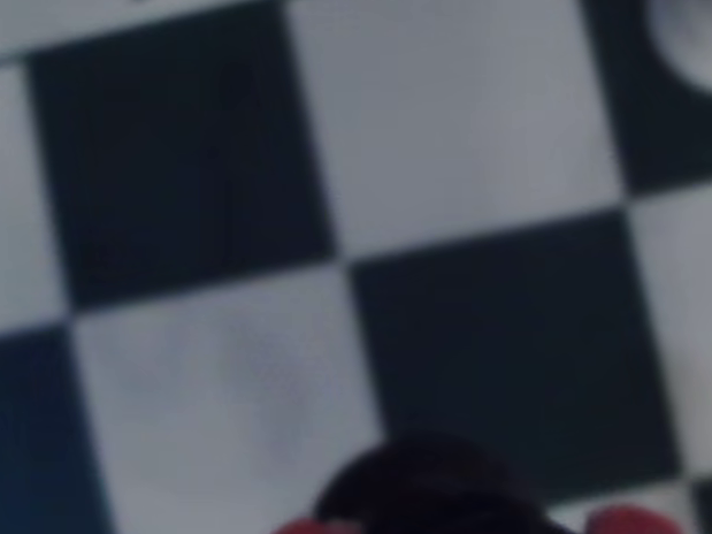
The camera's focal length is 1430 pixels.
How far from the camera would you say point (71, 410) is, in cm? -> approx. 18.4 centimeters
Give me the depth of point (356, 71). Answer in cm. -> approx. 18.4 centimeters
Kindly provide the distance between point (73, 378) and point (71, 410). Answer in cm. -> approx. 0.4 centimeters
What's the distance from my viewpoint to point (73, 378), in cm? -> approx. 18.5 centimeters
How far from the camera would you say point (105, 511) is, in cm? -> approx. 18.3 centimeters
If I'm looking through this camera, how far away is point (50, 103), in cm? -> approx. 18.7 centimeters
